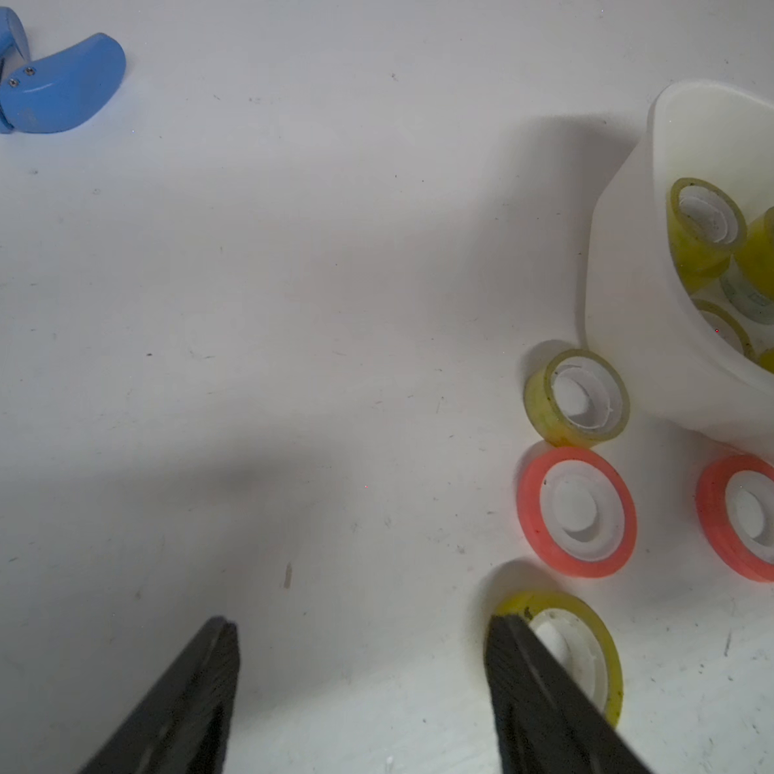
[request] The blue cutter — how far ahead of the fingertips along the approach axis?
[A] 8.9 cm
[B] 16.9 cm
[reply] B
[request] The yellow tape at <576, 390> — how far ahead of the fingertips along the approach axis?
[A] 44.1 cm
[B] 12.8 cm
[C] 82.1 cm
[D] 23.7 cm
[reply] B
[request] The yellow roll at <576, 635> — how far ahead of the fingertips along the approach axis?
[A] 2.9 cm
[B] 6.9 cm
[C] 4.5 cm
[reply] C
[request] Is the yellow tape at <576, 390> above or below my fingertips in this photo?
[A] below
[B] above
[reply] B
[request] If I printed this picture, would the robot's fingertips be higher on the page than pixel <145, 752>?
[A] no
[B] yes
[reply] B
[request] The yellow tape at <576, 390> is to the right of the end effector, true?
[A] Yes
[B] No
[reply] A
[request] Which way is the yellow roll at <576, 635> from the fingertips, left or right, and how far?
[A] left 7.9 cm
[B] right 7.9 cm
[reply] B
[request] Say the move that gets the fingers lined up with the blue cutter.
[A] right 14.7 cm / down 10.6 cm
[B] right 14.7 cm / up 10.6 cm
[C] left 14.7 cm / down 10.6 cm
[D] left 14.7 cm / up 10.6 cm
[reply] D
